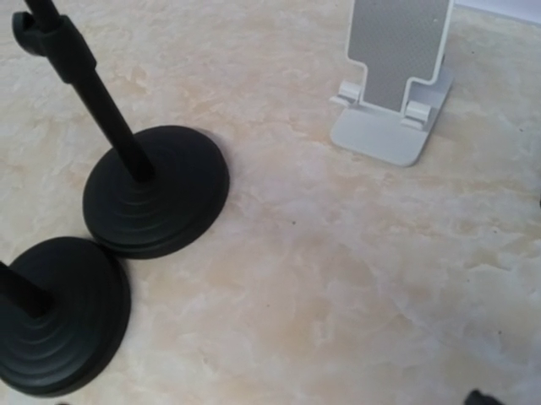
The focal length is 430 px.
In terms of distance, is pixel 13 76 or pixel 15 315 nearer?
pixel 15 315

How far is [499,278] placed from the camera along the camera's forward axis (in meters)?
0.236

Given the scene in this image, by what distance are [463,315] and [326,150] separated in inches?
5.86

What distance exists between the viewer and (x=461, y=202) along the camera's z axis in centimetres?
26.9

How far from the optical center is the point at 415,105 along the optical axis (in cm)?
27.8

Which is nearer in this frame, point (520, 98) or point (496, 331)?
point (496, 331)

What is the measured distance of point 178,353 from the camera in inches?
9.69

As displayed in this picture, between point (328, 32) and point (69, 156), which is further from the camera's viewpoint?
point (328, 32)

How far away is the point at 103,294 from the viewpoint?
26.0 centimetres

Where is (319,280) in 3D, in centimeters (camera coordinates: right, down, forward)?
(3.2, 4.7, 25.7)

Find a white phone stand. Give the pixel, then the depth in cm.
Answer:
(393,76), 27.2 cm

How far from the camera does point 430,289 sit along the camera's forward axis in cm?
24.1

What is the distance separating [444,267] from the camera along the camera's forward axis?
0.247 metres

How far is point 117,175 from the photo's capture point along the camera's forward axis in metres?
0.308

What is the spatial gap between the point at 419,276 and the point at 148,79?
30.2 cm

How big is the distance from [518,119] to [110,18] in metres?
0.457

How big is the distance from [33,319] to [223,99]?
8.94 inches

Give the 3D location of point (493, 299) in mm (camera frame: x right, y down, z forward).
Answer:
(132, 56, 230)
